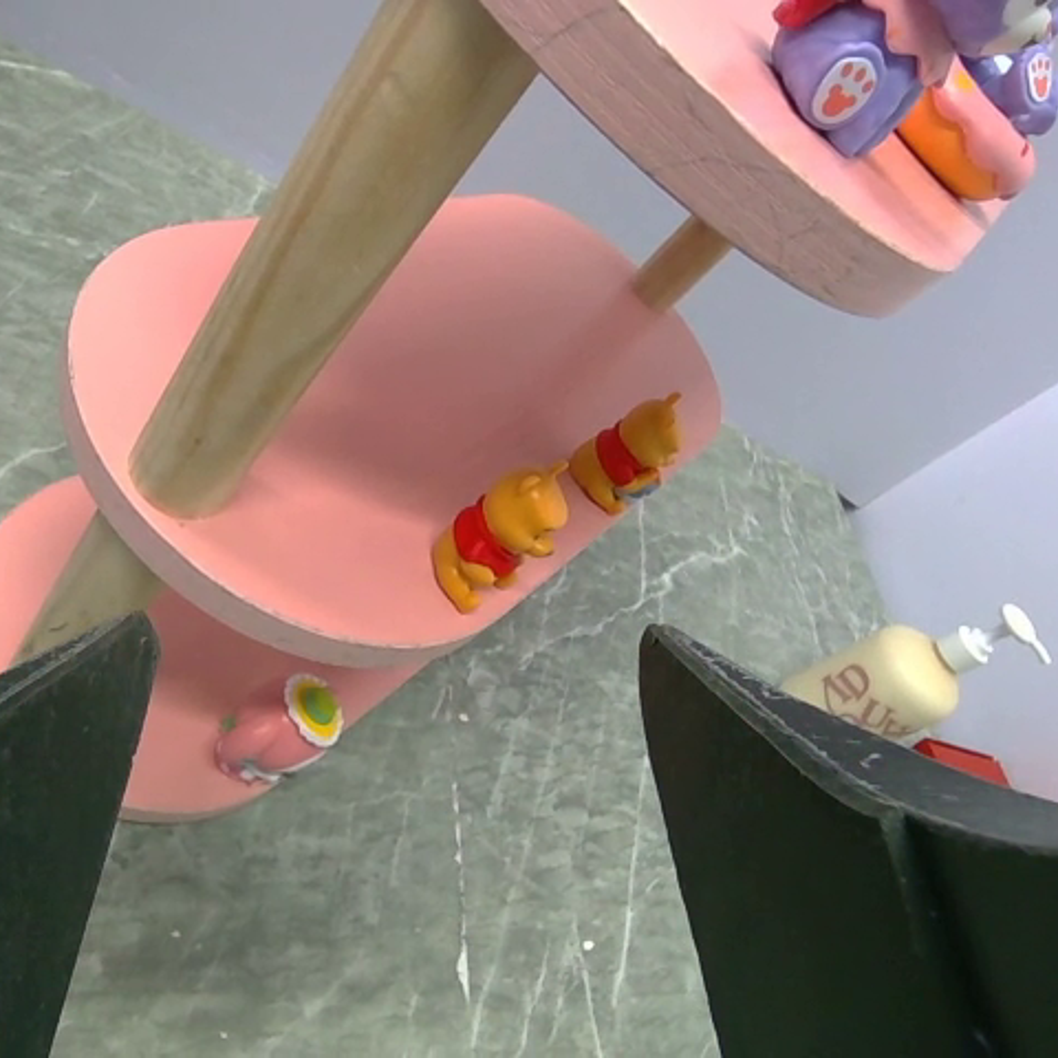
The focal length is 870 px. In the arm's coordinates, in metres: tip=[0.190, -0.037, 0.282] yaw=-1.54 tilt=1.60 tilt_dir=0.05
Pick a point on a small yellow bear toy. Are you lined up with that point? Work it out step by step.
Small yellow bear toy: at (514, 519)
Spot straight below the gripper: (8, 975)
Error right in the image ~ 0.064 m
Error up in the image ~ 0.089 m
Image right, in the arm's axes = (cos(yaw), sin(yaw)) = (cos(-1.54), sin(-1.54)) = (0.031, -1.000)
Image up, in the arm's axes = (-sin(yaw), cos(yaw)) = (1.000, 0.031)
Move = error right * image right + error up * image up = 0.064 * (0.031, -1.000) + 0.089 * (1.000, 0.031) = (0.091, -0.061) m
Target = tip + move = (0.190, -0.037) + (0.091, -0.061) = (0.281, -0.098) m
Length of the move = sqrt(0.091**2 + (-0.061)**2) = 0.110 m
Lined up (within 0.02 m)? 0.110 >= 0.02, so no
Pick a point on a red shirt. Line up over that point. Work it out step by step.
Red shirt: at (477, 541)
Spot straight below the gripper: (8, 975)
Error right in the image ~ 0.062 m
Error up in the image ~ 0.091 m
Image right, in the arm's axes = (cos(yaw), sin(yaw)) = (cos(-1.54), sin(-1.54)) = (0.031, -1.000)
Image up, in the arm's axes = (-sin(yaw), cos(yaw)) = (1.000, 0.031)
Move = error right * image right + error up * image up = 0.062 * (0.031, -1.000) + 0.091 * (1.000, 0.031) = (0.093, -0.059) m
Target = tip + move = (0.190, -0.037) + (0.093, -0.059) = (0.283, -0.096) m
Length of the move = sqrt(0.093**2 + (-0.059)**2) = 0.110 m
Lined up before moving (within 0.02 m)? 0.110 >= 0.02, so no
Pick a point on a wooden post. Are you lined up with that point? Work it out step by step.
Wooden post: at (697, 247)
Spot straight below the gripper: (8, 975)
Error right in the image ~ 0.202 m
Error up in the image ~ 0.357 m
Image right, in the arm's axes = (cos(yaw), sin(yaw)) = (cos(-1.54), sin(-1.54)) = (0.031, -1.000)
Image up, in the arm's axes = (-sin(yaw), cos(yaw)) = (1.000, 0.031)
Move = error right * image right + error up * image up = 0.202 * (0.031, -1.000) + 0.357 * (1.000, 0.031) = (0.363, -0.191) m
Target = tip + move = (0.190, -0.037) + (0.363, -0.191) = (0.553, -0.228) m
Length of the move = sqrt(0.363**2 + (-0.191)**2) = 0.410 m
Lined up (within 0.02 m)? 0.410 >= 0.02, so no
